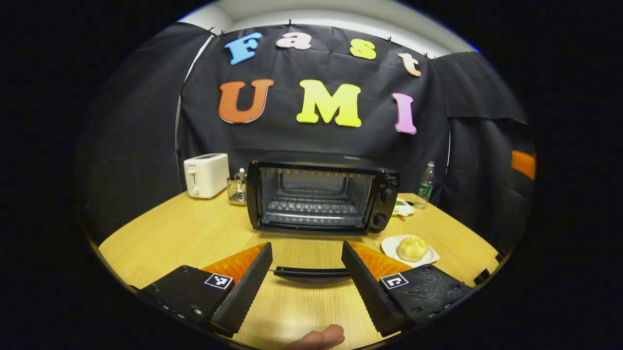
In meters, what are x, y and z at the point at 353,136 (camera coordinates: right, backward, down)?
(0.215, -0.707, -0.236)

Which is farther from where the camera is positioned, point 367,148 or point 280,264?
point 367,148

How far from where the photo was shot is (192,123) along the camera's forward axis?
2.000 feet

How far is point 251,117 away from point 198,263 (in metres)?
0.69

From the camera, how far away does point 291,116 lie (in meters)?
0.67

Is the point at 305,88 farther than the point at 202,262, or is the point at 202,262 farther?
the point at 305,88

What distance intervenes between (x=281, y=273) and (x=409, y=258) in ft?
0.81

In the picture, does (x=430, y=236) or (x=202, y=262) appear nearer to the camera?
(x=202, y=262)

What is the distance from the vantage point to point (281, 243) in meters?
0.30

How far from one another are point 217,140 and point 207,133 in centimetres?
7.6

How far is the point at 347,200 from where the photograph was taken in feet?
1.43

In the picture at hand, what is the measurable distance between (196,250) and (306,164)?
30.4 centimetres

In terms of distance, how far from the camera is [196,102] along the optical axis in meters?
0.58

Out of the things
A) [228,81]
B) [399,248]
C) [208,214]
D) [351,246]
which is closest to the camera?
[351,246]

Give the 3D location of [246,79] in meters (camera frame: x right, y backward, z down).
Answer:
(-0.321, -0.595, -0.578)

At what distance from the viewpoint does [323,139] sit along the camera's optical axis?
704 millimetres

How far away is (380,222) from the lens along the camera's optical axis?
1.013 feet

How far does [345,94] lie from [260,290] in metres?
0.87

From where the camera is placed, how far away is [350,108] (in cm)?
67.4

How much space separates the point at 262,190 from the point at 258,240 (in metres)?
0.12

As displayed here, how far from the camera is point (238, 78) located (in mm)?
584

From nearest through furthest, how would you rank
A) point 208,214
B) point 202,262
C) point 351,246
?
point 351,246 → point 202,262 → point 208,214

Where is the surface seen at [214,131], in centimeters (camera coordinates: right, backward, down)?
(-47.4, -64.5, -27.5)
